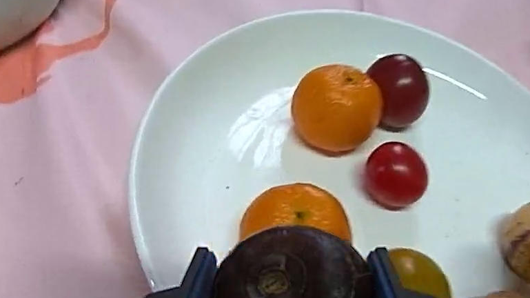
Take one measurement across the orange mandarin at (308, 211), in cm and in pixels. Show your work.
Real size ≈ 3.9 cm
Edges: (245, 211), (345, 212)
Size in pixels = √((345 − 245)² + (212 − 211)²) = 100 px
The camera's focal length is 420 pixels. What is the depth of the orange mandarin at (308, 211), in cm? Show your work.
Depth = focal length × real size ÷ size in pixels = 420 × 3.9 ÷ 100 = 16.4 cm
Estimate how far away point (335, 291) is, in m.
0.099
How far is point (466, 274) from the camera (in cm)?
19.1
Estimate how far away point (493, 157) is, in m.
0.244
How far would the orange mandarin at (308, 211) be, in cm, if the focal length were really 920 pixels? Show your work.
Depth = focal length × real size ÷ size in pixels = 920 × 3.9 ÷ 100 = 35.9 cm
